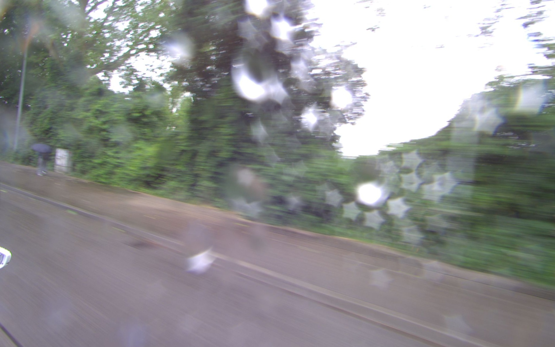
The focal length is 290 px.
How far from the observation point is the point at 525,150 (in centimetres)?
789

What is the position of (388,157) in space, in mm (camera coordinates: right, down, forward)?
(3076, -640, 7961)

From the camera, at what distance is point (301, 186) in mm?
8608

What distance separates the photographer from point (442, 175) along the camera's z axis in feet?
22.8

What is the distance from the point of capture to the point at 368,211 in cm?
815

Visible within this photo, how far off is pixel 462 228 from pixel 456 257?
154 centimetres

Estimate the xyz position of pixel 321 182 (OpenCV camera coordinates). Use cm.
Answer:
(129, 3, 861)

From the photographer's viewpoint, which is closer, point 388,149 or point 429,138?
point 429,138

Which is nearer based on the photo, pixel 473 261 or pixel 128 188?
pixel 473 261

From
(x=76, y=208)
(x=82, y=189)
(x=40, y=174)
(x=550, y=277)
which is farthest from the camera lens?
(x=40, y=174)

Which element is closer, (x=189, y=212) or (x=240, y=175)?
(x=189, y=212)

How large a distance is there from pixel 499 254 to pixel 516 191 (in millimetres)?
1392

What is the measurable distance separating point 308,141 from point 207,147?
399 centimetres

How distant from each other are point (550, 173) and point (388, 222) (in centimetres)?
367

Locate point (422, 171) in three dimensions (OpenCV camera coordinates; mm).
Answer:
(3678, -249, 7287)

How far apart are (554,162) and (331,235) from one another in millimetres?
5477

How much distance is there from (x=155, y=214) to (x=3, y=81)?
2526 centimetres

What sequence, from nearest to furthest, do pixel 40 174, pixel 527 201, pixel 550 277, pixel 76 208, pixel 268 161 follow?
pixel 550 277 < pixel 527 201 < pixel 76 208 < pixel 268 161 < pixel 40 174

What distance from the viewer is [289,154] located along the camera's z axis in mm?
9501

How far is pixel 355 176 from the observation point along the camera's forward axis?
8.40 meters

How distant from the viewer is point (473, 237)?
6587 millimetres

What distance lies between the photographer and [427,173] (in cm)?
719

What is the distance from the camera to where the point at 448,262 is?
6660 mm
